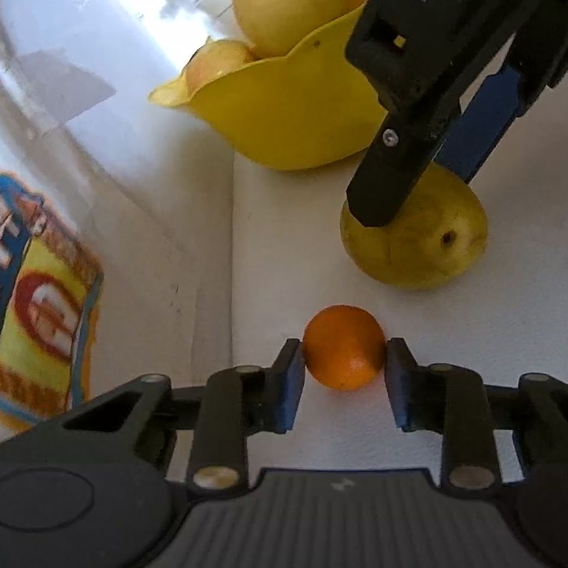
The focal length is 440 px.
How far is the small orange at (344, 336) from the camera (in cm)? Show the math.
Physical span ≈ 3.1 cm
Opposite edges: (344, 304), (344, 391)
Apparent span = 391 - 304 = 87 px
Distance from the camera = focal length * physical span / apparent span = 440 * 3.1 / 87 = 15.7 cm
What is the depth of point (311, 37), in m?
0.183
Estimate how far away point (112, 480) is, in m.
0.053
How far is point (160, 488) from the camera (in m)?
0.053
